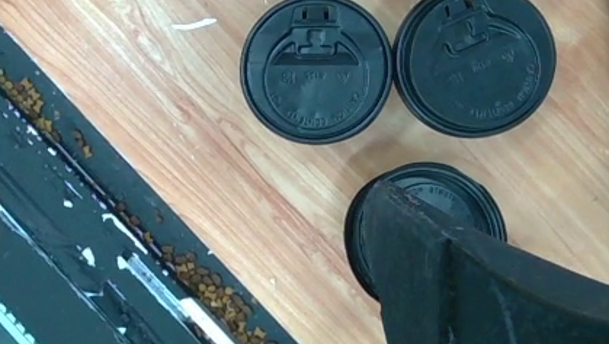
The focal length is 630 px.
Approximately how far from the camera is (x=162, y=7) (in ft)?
1.50

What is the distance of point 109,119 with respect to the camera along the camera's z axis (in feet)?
1.53

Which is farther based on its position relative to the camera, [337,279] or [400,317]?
[337,279]

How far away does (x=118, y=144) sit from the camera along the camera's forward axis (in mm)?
468

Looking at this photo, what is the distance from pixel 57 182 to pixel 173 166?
9.4cm

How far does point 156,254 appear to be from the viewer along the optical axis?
19.21 inches

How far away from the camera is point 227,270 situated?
49.9cm

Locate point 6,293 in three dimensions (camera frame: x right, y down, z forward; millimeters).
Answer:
(-236, 98, 475)

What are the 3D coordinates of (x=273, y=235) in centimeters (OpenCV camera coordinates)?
(-2.5, 4.8, 47.9)

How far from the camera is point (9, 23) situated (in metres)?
0.46

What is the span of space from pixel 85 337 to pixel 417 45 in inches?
13.06

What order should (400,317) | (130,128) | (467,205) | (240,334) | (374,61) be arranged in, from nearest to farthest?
1. (400,317)
2. (374,61)
3. (467,205)
4. (130,128)
5. (240,334)

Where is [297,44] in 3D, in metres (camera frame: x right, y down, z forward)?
(-0.005, -0.074, 0.361)

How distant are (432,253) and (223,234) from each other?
1.250 feet

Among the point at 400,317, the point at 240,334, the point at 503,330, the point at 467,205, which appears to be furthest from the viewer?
the point at 240,334

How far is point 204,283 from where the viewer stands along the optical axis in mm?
499

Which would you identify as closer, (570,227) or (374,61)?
(374,61)

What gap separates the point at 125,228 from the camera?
47.8 centimetres

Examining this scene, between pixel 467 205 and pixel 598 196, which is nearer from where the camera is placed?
pixel 467 205

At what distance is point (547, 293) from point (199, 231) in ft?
1.34

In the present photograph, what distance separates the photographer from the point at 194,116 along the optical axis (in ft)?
1.53

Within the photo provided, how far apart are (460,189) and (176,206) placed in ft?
0.67

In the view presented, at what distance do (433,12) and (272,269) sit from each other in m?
0.23
